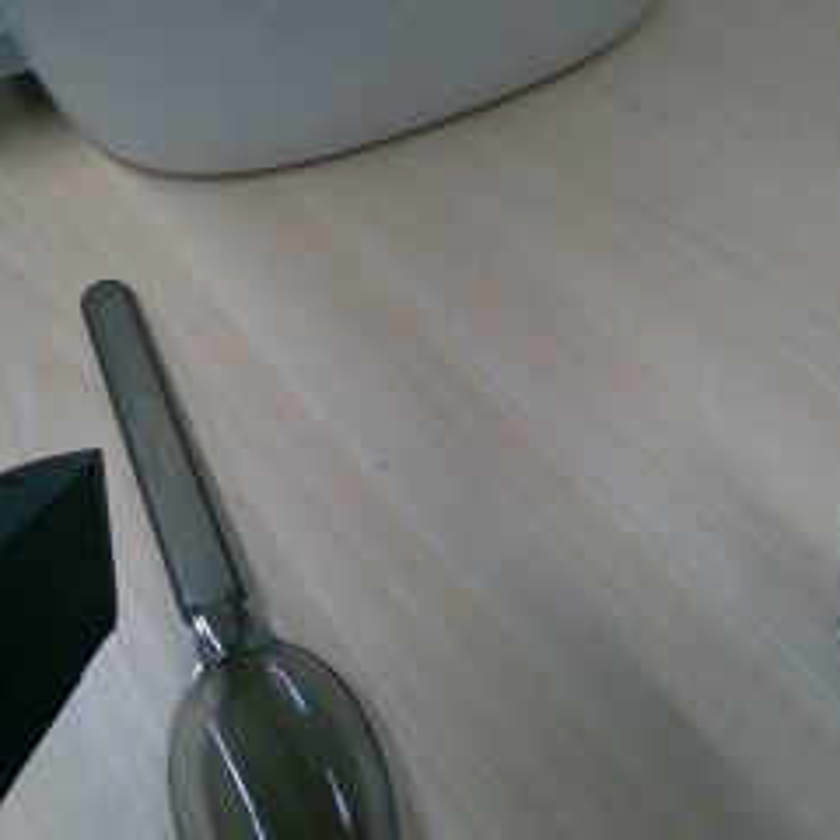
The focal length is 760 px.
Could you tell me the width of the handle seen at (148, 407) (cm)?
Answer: 1.2 cm
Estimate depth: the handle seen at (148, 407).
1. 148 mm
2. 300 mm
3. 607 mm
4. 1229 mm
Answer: 1
